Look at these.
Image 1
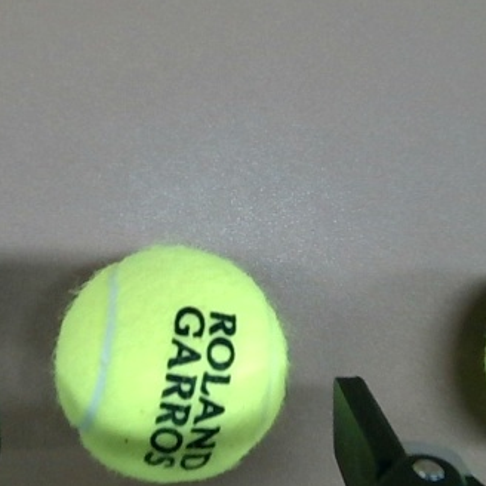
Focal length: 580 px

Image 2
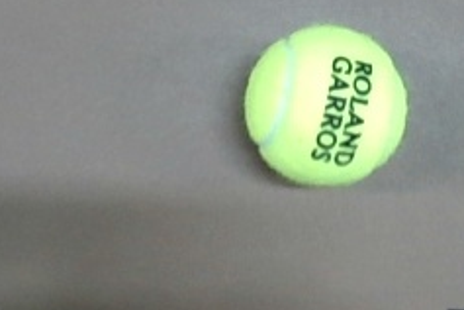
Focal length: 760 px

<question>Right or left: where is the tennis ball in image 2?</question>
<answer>Right.</answer>
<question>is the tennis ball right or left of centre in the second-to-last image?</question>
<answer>Left.</answer>
